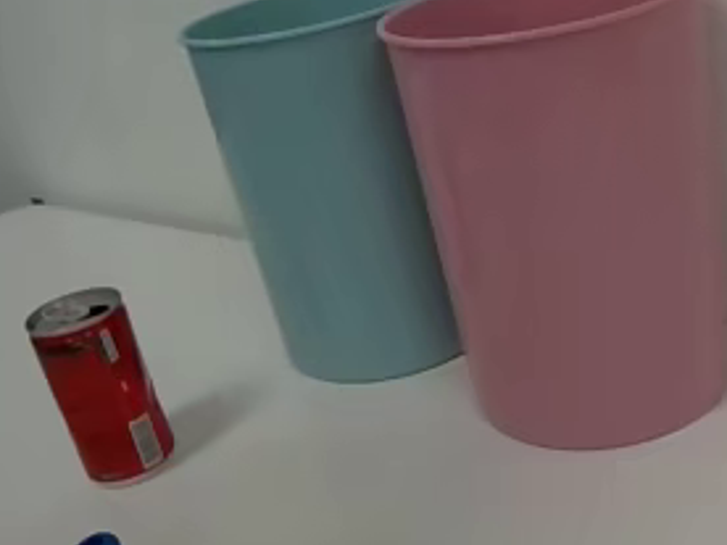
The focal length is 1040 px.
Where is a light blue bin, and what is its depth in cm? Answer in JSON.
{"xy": [306, 114], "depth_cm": 56.0}
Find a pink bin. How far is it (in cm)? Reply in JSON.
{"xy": [570, 167], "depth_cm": 46.6}
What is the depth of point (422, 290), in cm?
63.1
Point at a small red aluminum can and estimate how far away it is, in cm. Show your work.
Pixel: (90, 362)
Edges: (67, 296), (138, 475)
Span in pixels = sqrt((138 - 67)^2 + (475 - 296)^2) = 193 px
Real span: about 10.8 cm
Depth = focal length * real span / span in pixels = 1040 * 10.8 / 193 = 58.2 cm
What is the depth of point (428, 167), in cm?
51.0
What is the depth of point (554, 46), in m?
0.439
